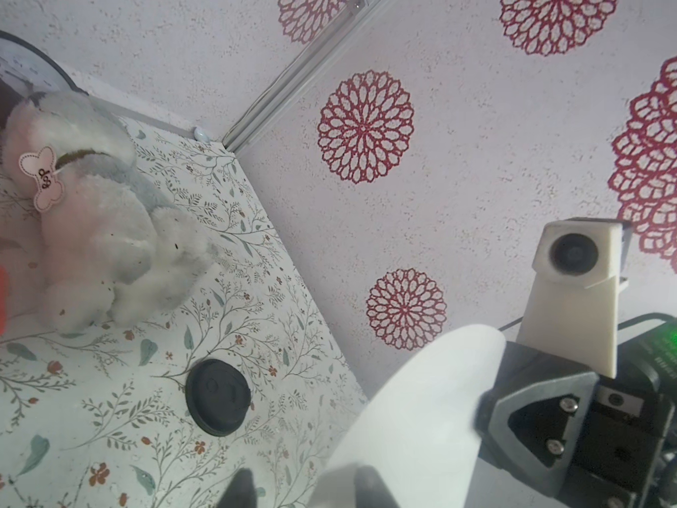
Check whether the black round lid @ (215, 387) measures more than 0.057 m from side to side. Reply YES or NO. YES
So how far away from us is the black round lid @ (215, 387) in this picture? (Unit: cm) 41.3 cm, roughly.
